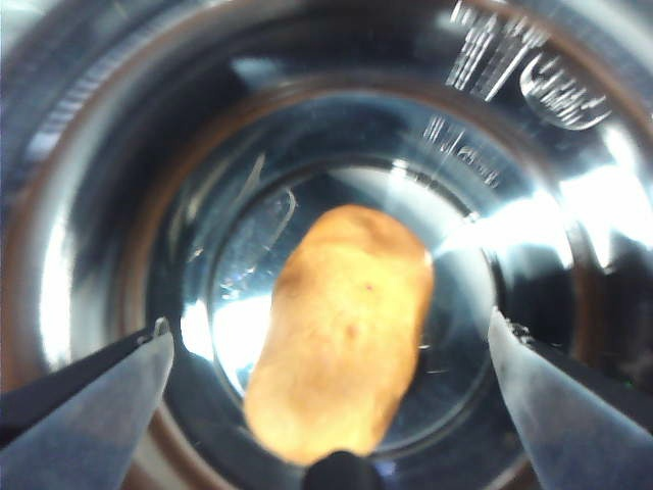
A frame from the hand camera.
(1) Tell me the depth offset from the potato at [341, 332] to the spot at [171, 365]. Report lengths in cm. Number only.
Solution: -3.4
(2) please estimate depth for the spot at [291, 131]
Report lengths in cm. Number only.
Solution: 20.5
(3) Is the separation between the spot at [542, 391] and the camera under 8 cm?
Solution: No
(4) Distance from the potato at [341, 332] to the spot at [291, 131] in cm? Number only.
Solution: 10.0
